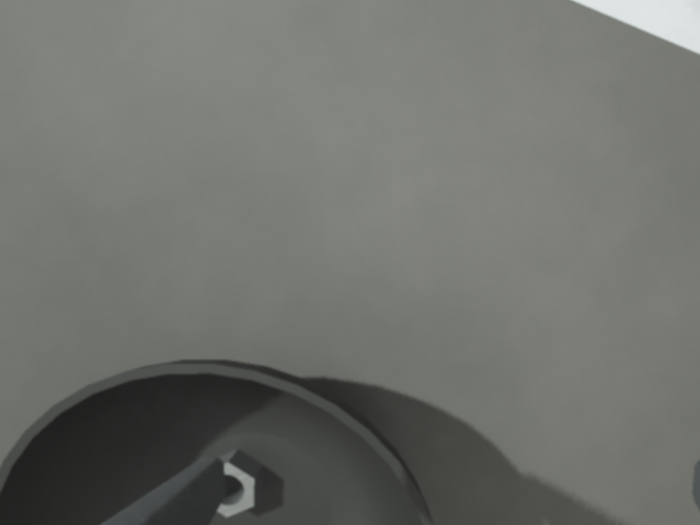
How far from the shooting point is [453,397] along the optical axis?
0.23 metres

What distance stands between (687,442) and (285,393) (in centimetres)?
15.0

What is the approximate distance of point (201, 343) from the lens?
0.24 metres

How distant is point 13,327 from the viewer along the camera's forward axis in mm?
249

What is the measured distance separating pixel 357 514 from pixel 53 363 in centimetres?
12.6

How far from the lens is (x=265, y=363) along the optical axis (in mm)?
236

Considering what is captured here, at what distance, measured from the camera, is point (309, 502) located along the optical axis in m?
0.24

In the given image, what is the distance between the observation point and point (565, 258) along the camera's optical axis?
0.21 m

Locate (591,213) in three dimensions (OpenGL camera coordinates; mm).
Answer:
(84, 17, -205)

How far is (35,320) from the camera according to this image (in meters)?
0.25

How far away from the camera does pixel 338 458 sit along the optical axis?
233mm

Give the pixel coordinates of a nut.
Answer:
(247,476)

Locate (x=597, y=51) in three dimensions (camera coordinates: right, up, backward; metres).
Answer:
(0.081, 0.070, -0.195)
